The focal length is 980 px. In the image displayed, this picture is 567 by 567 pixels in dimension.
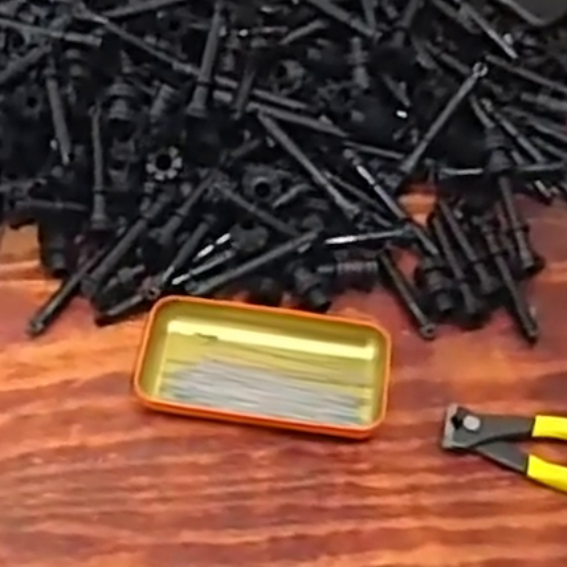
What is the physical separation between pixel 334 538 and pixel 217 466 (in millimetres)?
77

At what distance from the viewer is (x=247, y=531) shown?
1.707ft

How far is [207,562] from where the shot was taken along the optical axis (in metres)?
0.51

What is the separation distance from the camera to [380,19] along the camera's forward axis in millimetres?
738

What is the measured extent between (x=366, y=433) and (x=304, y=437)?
0.04m

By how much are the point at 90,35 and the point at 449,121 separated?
0.835 feet

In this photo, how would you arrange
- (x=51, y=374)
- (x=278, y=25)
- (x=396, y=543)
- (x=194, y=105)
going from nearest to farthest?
(x=396, y=543), (x=51, y=374), (x=194, y=105), (x=278, y=25)

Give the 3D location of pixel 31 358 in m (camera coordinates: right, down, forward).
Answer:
(-0.153, 0.045, 0.586)

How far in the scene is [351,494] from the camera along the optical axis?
53.9 centimetres

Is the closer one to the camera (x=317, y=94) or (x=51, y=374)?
(x=51, y=374)

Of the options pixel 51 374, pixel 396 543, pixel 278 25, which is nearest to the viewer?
pixel 396 543

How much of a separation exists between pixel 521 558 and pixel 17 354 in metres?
0.32

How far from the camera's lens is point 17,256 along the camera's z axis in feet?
2.06

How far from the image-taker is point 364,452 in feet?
1.83

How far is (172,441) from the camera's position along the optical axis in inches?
21.71

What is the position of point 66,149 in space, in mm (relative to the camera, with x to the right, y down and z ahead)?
(-138, -86, 627)

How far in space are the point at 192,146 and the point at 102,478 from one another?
0.786ft

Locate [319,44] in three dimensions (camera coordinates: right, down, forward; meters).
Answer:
(0.026, -0.173, 0.719)

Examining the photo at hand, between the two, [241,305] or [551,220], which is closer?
[241,305]

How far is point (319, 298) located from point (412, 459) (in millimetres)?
117

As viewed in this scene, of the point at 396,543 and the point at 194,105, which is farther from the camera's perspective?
the point at 194,105

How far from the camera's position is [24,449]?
1.789ft

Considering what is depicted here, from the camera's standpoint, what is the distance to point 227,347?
59.6 centimetres
